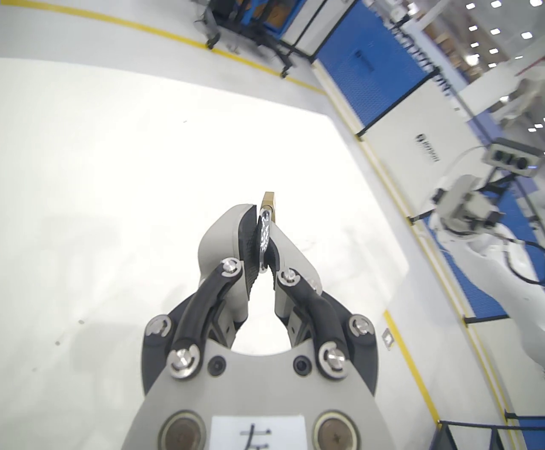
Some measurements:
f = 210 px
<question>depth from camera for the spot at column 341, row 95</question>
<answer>Roughly 286 centimetres</answer>
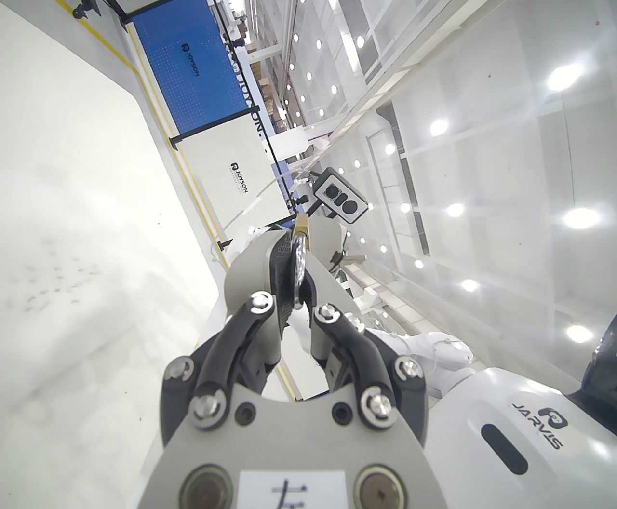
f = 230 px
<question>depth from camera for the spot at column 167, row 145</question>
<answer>Roughly 260 centimetres</answer>
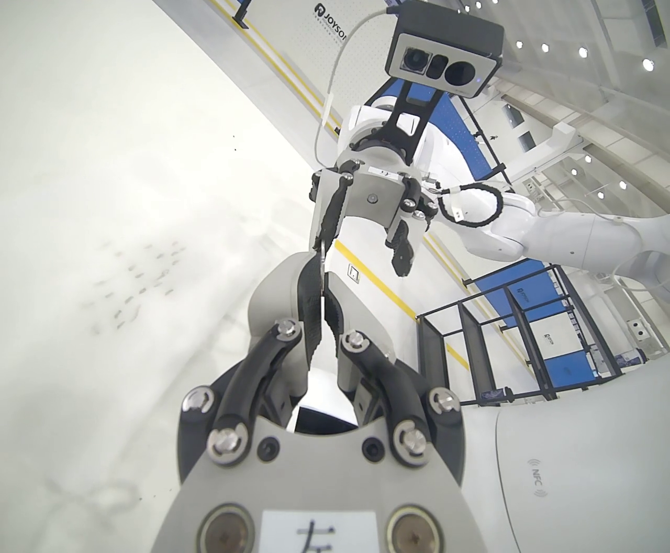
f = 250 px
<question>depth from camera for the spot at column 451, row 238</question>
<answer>Roughly 359 centimetres</answer>
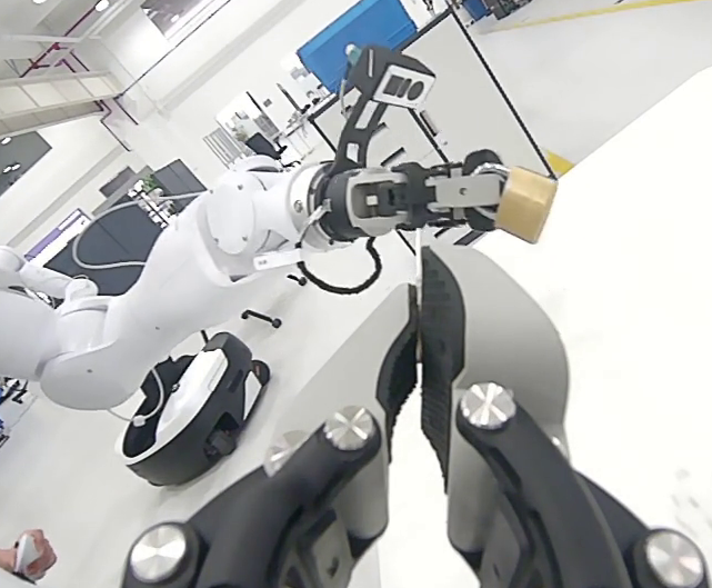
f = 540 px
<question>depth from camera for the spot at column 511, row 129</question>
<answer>Roughly 238 centimetres</answer>
